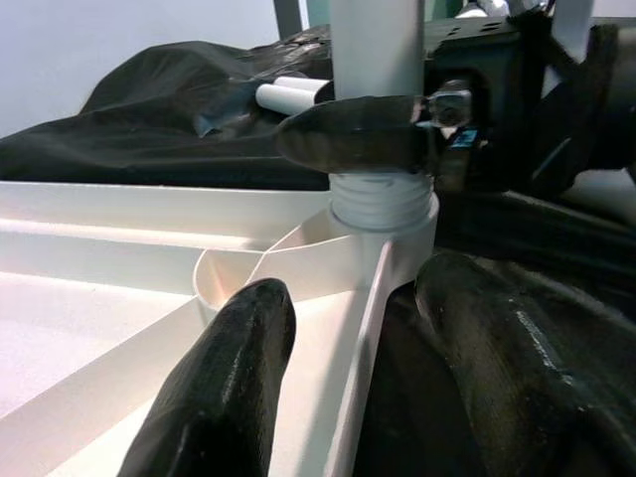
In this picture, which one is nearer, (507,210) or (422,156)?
(422,156)

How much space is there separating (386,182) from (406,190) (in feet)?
0.034

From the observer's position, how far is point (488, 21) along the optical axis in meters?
0.156

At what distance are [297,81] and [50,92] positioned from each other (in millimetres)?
342

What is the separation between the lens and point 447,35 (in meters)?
0.155

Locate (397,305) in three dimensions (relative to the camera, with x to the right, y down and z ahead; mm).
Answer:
(35, 33, 189)

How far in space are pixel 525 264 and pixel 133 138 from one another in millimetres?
320

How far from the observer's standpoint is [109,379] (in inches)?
5.75

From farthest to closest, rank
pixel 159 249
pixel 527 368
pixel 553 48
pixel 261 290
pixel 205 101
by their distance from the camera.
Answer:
1. pixel 205 101
2. pixel 159 249
3. pixel 553 48
4. pixel 261 290
5. pixel 527 368

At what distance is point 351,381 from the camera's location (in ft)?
0.390

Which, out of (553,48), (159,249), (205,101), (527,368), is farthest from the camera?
(205,101)

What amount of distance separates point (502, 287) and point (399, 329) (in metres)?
0.107

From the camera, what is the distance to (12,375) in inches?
6.79

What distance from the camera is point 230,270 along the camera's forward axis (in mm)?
180

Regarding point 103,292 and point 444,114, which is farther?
point 103,292

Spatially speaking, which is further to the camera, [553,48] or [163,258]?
[163,258]

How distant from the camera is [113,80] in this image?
48.0 cm

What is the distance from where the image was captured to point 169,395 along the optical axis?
60 millimetres

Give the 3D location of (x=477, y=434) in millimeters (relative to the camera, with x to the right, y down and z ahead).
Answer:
(29, 37, 74)

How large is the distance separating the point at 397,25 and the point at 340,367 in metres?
0.126

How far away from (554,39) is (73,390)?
19.9 cm

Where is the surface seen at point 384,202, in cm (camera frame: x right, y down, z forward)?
(2.6, -1.5, 17.0)

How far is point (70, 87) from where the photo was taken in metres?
0.519
